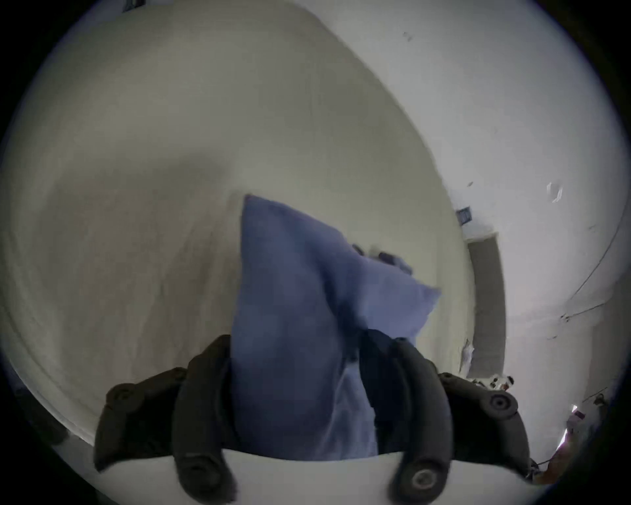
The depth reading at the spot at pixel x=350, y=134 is 24.6 cm.
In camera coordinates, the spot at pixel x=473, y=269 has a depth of 111.4 cm.
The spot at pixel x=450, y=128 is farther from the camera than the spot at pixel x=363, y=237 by 46.2 cm.
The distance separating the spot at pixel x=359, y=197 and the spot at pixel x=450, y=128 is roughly 100.8 cm.
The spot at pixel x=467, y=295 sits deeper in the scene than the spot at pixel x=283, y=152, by 70.9 cm.
